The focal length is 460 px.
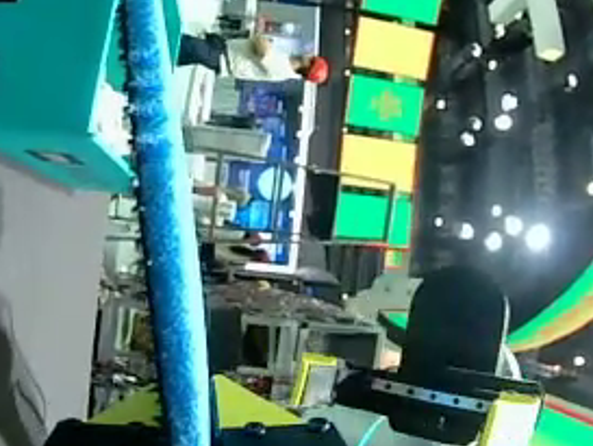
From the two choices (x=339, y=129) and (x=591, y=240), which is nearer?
(x=591, y=240)

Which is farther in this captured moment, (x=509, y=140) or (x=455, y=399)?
(x=509, y=140)

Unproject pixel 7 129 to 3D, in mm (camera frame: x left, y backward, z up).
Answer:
(233, -317, 77)

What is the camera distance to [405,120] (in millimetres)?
7049

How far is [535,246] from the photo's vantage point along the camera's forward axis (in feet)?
16.601

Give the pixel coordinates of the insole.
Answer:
(168, 214)

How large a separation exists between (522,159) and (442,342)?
19.757ft

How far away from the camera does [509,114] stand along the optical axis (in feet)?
18.934

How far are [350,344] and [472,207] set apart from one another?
14.971ft

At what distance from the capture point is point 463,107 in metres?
6.672

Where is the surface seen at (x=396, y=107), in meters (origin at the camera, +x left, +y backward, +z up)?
(-1.614, -7.011, 1.788)

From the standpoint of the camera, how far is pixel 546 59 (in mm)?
5062

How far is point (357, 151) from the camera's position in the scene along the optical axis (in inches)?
275.08

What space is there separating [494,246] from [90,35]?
610.8cm

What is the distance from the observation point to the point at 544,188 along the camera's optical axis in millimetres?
5085

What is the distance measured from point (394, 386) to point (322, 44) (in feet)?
23.307

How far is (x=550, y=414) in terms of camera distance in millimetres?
3890

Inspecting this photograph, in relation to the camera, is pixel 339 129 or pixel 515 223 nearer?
pixel 515 223
